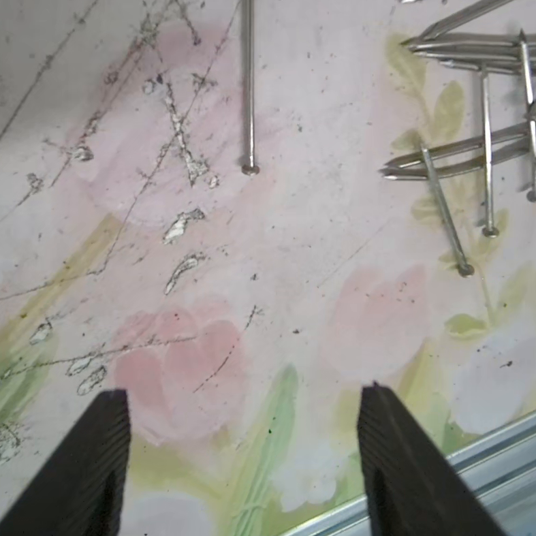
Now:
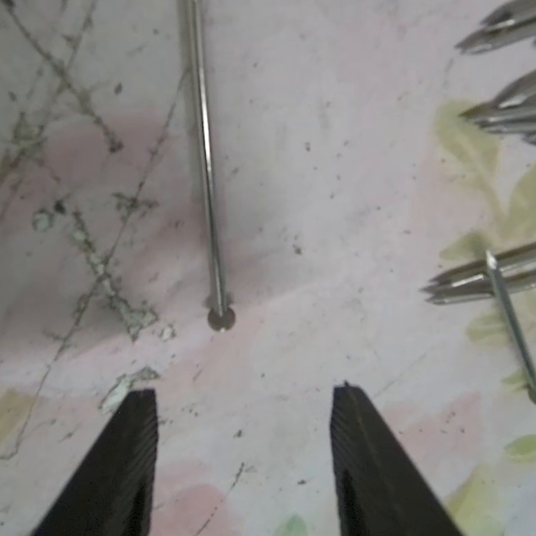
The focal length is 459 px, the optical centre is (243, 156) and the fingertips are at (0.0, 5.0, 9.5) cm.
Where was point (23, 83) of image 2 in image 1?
out of view
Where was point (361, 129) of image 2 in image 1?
[340, 46]
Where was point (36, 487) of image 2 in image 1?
[112, 303]
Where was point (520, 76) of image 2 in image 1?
[435, 21]
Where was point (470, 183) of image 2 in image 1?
[408, 92]
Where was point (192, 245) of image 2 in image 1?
[235, 116]
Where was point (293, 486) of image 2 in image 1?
[289, 334]
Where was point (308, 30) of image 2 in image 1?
out of view
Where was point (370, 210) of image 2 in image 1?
[346, 104]
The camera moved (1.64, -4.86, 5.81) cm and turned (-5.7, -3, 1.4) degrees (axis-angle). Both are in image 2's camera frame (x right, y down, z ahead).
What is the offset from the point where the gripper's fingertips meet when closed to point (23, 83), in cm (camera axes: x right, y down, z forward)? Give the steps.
Match in image 1: out of view, so can't triangulate
Depth by eye ≈ 8.2 cm
Right of the camera = (x - centre x) * depth / focal length = (23 - 243) * 8.2 / 459 = -3.9 cm
Down from the camera = (y - centre y) * depth / focal length = (83 - 156) * 8.2 / 459 = -1.3 cm
Offset = (right, down, depth) - fingertips = (-3.9, -1.3, 8.2) - (0.0, 5.0, 9.5) = (-3.9, -6.3, -1.3) cm
Between the fingers? no
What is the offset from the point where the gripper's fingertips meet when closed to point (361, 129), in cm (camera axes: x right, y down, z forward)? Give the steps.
Match in image 1: (340, 46)
Lens distortion: small
With the camera's turn undone = (340, 46) rotated by (5.7, 3, -1.4) degrees = (365, -8)
Disparity in y = -8 - 129 = -137 px
Pixels from centre = -8 - 156 = -164 px
Depth = (focal length * move down - pixels from centre * move ahead) / disparity = (459 * (-4.86) - (-164) * 5.81) / (-137) = (-2230.74 - (-952.84)) / (-137) = -1277.9 / (-137) = 9.3 cm
Right of the camera = (x - centre x) * depth / focal length = (361 - 243) * 9.3 / 459 = 2.4 cm
Down from the camera = (y - centre y) * depth / focal length = (129 - 156) * 9.3 / 459 = -0.5 cm
Offset = (right, down, depth) - fingertips = (2.4, -0.5, 9.3) - (0.0, 5.0, 9.5) = (2.4, -5.5, -0.2) cm
Between the fingers? no
